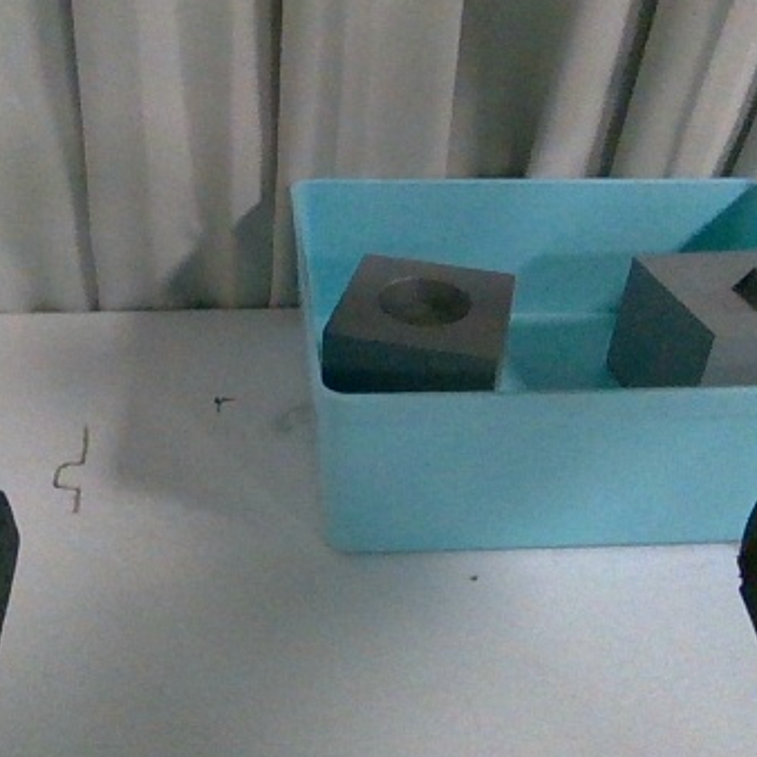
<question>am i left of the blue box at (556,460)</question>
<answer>Yes.</answer>
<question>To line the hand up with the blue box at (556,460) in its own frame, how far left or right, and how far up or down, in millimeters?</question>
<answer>Right 117 millimeters / down 188 millimeters.</answer>
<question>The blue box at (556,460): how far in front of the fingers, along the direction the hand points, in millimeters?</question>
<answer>239 millimeters.</answer>
